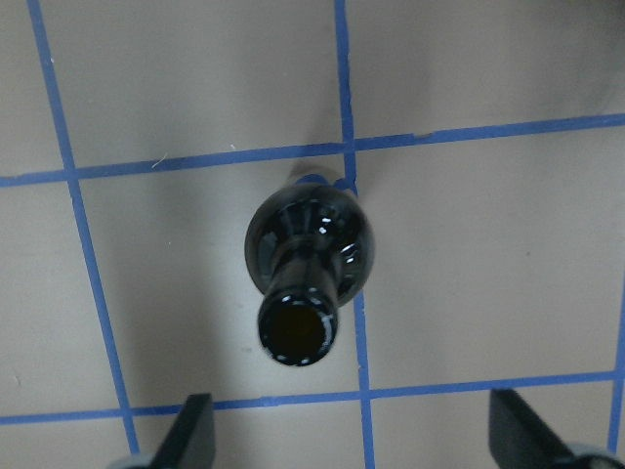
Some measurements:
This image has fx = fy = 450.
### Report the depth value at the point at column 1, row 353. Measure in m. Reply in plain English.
From where the picture was taken, the point at column 1, row 353 is about 0.444 m away.

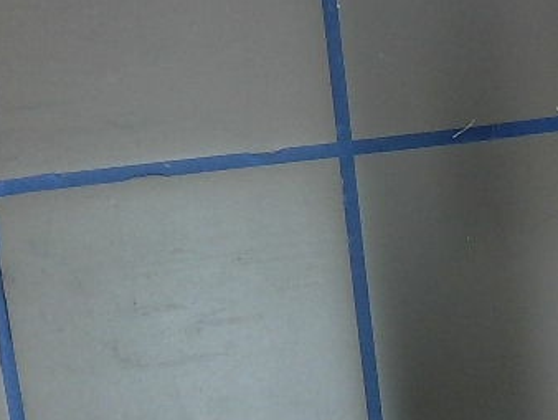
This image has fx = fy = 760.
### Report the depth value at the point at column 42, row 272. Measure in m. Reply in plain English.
From where the picture was taken, the point at column 42, row 272 is about 0.532 m away.

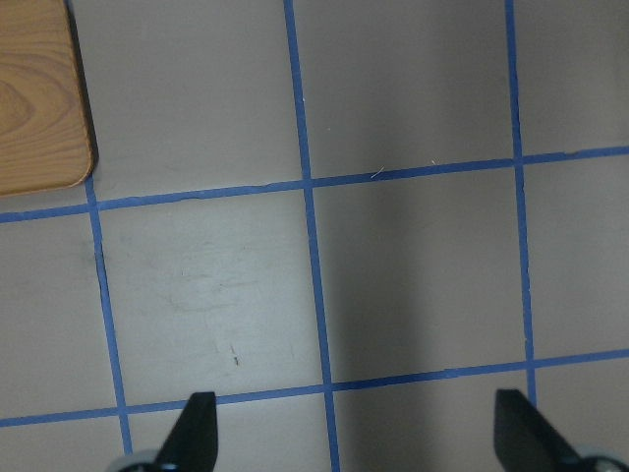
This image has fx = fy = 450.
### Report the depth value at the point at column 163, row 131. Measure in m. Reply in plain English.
From where the picture was taken, the point at column 163, row 131 is about 0.504 m away.

